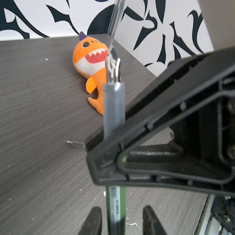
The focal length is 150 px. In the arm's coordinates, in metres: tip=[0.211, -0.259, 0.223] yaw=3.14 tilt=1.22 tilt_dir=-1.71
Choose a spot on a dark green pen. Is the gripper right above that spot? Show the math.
Dark green pen: at (116, 211)
Spot straight below the gripper: (119, 216)
Error right in the image ≈ -0.008 m
Error up in the image ≈ -0.002 m
Image right, in the arm's axes = (cos(yaw), sin(yaw)) = (cos(3.14), sin(3.14)) = (-1.000, 0.002)
Image up, in the arm's axes = (-sin(yaw), cos(yaw)) = (-0.002, -1.000)
Move = error right · image right + error up · image up = -0.008 · (-1.000, 0.002) + (-0.002) · (-0.002, -1.000) = (0.008, 0.002) m
Goal = tip + move = (0.211, -0.259) + (0.008, 0.002) = (0.219, -0.257) m
Length of the move = √(0.008² + 0.002²) = 0.008 m
Lined up (within 0.02 m)? 0.008 < 0.02, so yes
